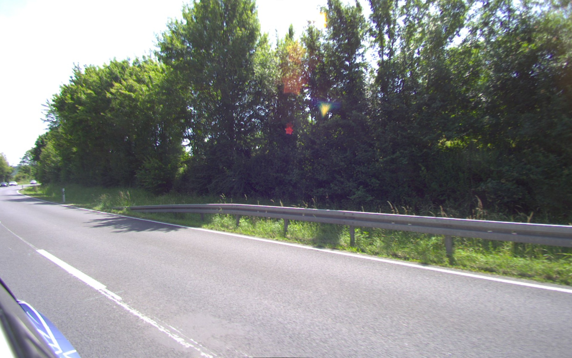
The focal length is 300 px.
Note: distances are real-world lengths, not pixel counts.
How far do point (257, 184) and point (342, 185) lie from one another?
5.31m

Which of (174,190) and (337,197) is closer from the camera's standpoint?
(337,197)

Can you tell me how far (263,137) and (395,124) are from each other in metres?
6.92

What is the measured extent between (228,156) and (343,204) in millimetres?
7943

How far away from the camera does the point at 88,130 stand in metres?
30.9

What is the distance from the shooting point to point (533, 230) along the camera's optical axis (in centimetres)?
472

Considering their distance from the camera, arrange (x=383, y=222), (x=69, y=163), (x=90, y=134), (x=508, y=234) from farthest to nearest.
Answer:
(x=69, y=163) > (x=90, y=134) > (x=383, y=222) > (x=508, y=234)

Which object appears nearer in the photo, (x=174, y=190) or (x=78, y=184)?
(x=174, y=190)

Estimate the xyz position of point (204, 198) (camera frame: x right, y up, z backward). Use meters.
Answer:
(-4.29, -1.13, -16.48)

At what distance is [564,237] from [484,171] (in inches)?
162

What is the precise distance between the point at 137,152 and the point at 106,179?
8.60 metres

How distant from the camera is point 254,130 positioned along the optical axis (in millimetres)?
15746

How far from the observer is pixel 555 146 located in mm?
7375

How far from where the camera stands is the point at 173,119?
2229 centimetres

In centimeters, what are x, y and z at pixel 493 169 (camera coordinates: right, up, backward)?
(575, 24, -808)

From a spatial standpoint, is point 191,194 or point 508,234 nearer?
point 508,234

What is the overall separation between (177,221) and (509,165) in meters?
10.6

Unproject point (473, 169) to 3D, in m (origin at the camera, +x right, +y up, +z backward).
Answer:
(5.56, 0.23, -8.62)

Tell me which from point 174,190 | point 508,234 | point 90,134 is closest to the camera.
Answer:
point 508,234

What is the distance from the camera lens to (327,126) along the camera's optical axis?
37.9ft

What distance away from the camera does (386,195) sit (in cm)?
1019

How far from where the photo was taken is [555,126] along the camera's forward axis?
6677 millimetres

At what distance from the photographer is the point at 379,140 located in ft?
32.7
